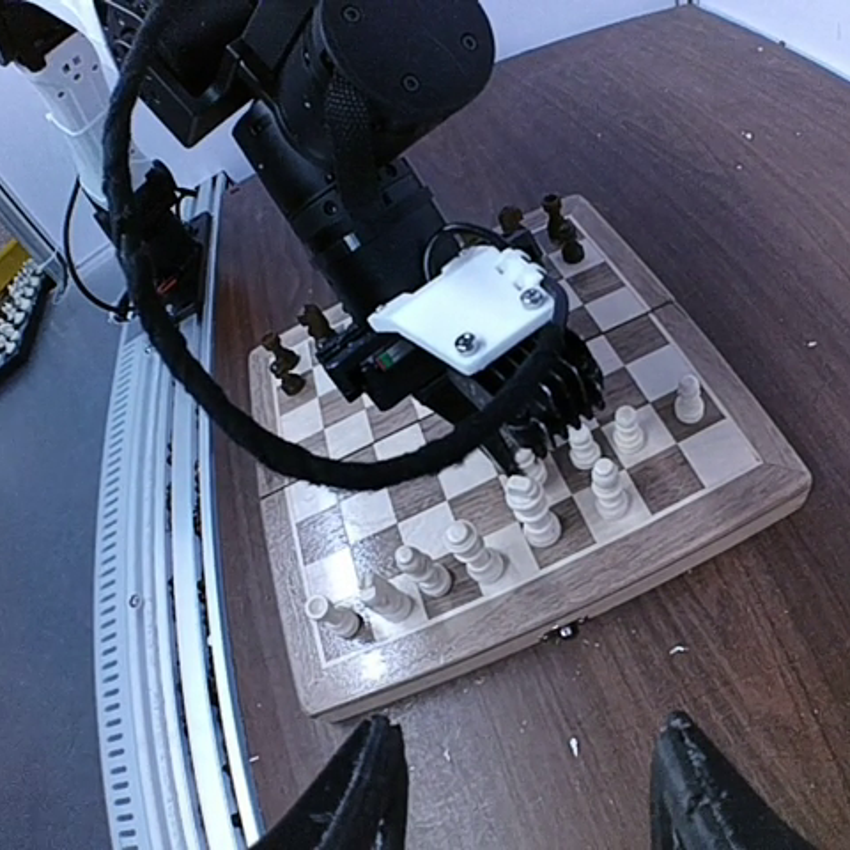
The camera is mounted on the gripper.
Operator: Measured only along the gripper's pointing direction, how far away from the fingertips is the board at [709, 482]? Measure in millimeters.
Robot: Around 191 mm
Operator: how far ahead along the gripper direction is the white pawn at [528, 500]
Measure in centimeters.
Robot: Around 18.6 cm
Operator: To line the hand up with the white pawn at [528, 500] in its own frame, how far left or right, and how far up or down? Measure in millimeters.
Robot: 4 mm right and 64 mm down
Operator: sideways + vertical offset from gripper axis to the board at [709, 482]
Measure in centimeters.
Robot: 9.5 cm right and 5.7 cm down
